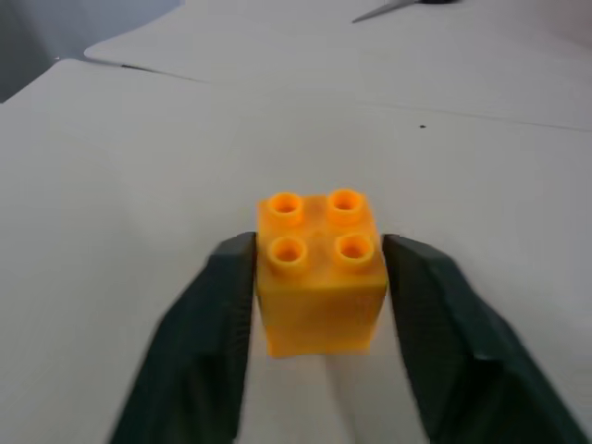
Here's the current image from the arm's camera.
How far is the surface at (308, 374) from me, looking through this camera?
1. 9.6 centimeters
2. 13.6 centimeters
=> 1.
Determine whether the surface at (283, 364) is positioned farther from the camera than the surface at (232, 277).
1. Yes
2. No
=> 1.
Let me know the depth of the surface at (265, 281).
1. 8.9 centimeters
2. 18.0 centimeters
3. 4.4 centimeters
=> 1.
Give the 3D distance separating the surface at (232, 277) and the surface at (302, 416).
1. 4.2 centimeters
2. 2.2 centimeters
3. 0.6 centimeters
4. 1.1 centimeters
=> 1.
